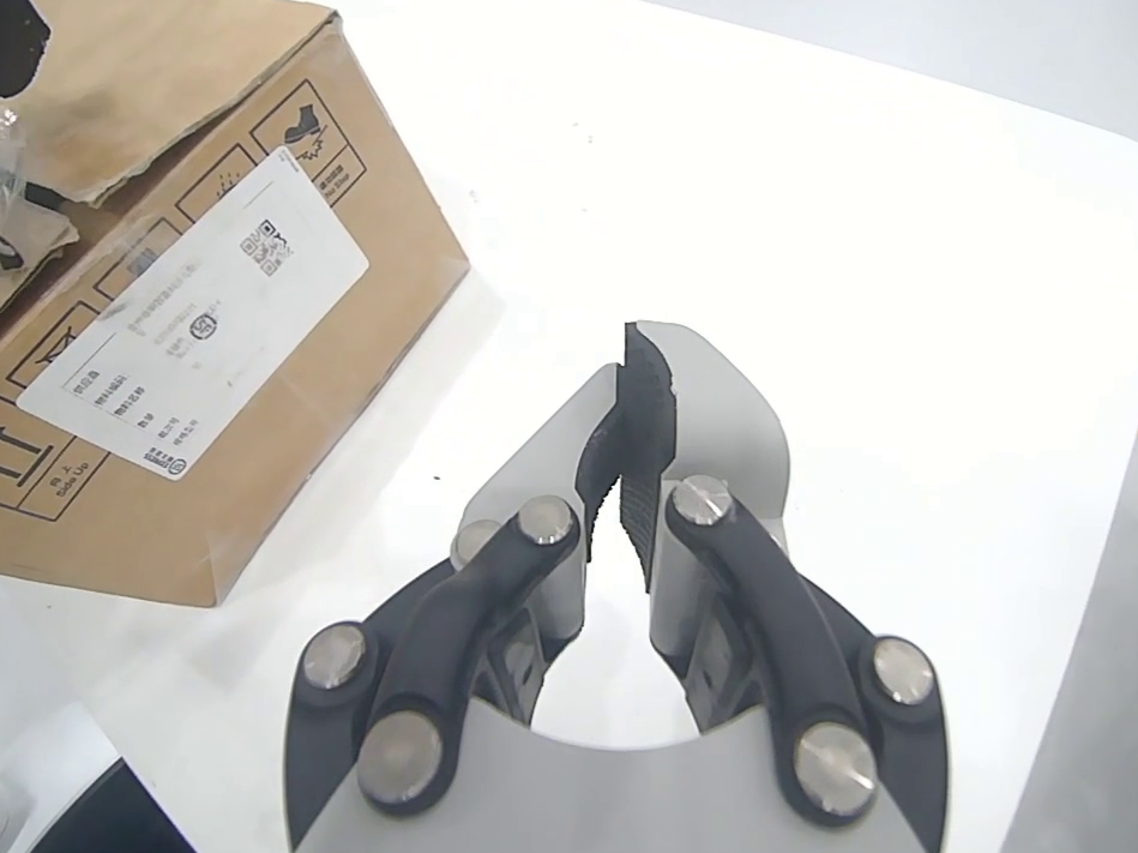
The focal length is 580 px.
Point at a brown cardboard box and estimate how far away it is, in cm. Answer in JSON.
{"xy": [164, 88], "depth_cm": 21.8}
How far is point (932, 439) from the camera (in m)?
0.286
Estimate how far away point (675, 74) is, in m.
0.428
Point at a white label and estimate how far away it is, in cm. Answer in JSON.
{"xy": [164, 370], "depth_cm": 22.2}
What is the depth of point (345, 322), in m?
0.293
